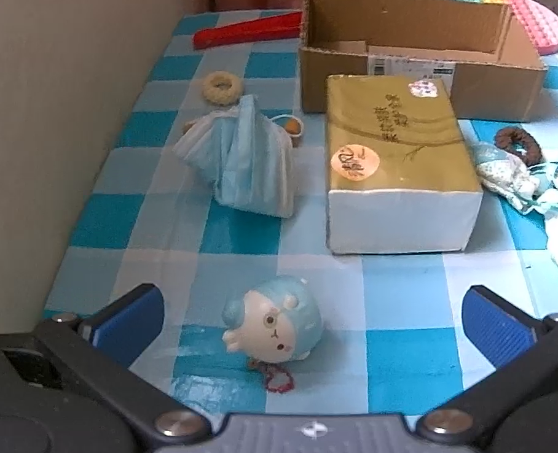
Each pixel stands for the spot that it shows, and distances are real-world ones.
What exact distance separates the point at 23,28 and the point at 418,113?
0.917 feet

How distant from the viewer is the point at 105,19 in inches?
14.36

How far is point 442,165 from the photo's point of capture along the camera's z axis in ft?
0.885

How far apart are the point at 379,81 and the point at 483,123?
0.424 ft

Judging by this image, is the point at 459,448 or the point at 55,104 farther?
the point at 55,104

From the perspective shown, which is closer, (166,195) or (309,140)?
(166,195)

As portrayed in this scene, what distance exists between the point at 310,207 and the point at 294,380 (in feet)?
0.442

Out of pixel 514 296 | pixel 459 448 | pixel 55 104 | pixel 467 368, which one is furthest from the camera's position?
pixel 55 104

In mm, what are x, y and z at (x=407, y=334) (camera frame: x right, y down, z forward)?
(76, 67, 263)

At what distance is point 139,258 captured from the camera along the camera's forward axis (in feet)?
1.042

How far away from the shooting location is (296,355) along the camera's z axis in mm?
239

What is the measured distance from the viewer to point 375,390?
24.3 centimetres

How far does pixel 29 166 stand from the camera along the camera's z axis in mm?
278

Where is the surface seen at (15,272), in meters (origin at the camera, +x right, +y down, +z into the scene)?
(-0.172, 0.033, 0.262)

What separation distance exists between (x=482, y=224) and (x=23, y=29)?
0.351 metres

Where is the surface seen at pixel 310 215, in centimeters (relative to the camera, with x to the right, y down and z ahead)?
(2.3, -0.8, 33.3)

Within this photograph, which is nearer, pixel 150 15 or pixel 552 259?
pixel 552 259

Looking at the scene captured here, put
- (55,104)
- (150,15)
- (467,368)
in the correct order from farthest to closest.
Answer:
(150,15) → (55,104) → (467,368)

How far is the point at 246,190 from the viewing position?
0.299 metres

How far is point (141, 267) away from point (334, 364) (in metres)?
0.148

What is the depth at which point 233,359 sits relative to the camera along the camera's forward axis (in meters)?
0.262

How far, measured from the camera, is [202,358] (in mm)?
264
